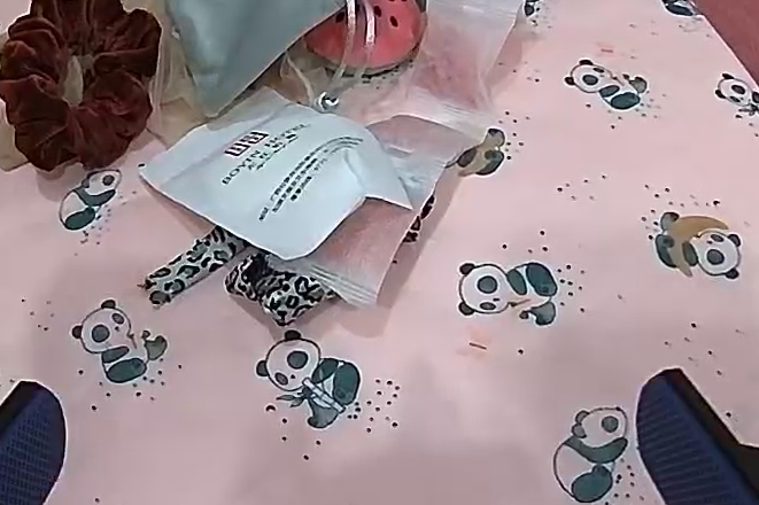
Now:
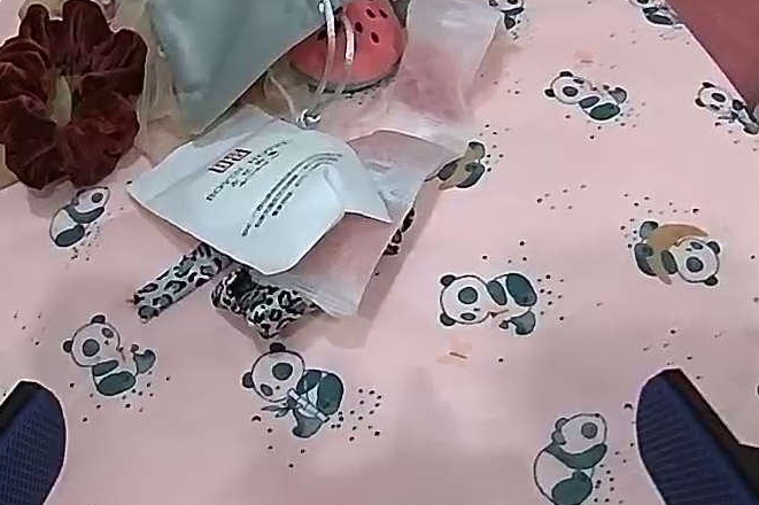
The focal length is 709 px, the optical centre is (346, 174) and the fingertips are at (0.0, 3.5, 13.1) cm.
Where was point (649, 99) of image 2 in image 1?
[669, 90]
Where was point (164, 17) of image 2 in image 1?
out of view
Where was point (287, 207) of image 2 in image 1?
[306, 191]
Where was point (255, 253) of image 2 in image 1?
[272, 238]
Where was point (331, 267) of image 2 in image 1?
[349, 254]
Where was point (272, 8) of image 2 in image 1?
out of view
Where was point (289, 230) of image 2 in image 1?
[308, 214]
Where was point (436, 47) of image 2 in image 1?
[457, 33]
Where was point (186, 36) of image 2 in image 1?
[202, 17]
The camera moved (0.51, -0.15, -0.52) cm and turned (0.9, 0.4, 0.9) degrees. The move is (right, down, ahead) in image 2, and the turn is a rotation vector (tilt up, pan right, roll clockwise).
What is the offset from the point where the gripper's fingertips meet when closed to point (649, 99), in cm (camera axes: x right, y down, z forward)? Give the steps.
In image 1: (669, 90)
Lens distortion: too large to triangulate
Estimated depth ≈ 30.2 cm
Right of the camera ≈ 13.9 cm
Down from the camera ≈ -3.4 cm
From the fingertips = (right, down, depth) - fingertips = (13.9, -3.4, 30.2) - (0.0, 3.5, 13.1) = (13.9, -6.9, 17.1) cm
If I closed now, would that point be between the fingertips? no
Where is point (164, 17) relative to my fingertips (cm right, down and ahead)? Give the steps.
In image 1: out of view, so can't triangulate
Estimated depth ≈ 31.1 cm
Right of the camera ≈ -8.3 cm
Down from the camera ≈ -7.2 cm
From the fingertips = (right, down, depth) - fingertips = (-8.3, -7.2, 31.1) - (0.0, 3.5, 13.1) = (-8.3, -10.7, 18.0) cm
If I closed now, would that point be between the fingertips? no
